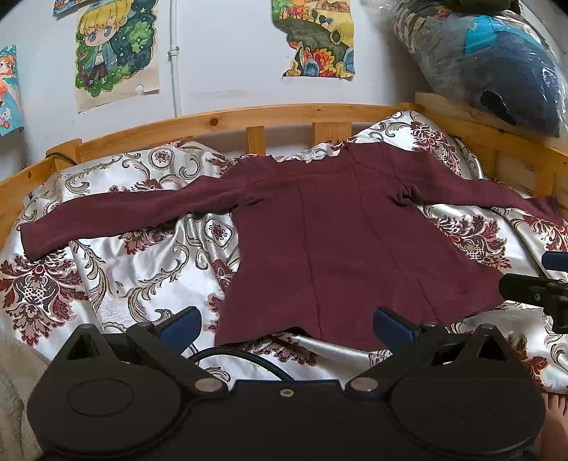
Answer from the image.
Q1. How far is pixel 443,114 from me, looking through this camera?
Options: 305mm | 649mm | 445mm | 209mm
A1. 649mm

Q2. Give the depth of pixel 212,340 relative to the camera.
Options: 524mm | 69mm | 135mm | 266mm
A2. 266mm

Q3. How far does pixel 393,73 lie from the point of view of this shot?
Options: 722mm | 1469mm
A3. 722mm

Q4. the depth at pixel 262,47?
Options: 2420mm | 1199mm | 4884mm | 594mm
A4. 594mm

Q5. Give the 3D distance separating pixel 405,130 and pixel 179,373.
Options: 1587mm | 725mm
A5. 725mm

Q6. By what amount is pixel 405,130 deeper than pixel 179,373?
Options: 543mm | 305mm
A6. 543mm

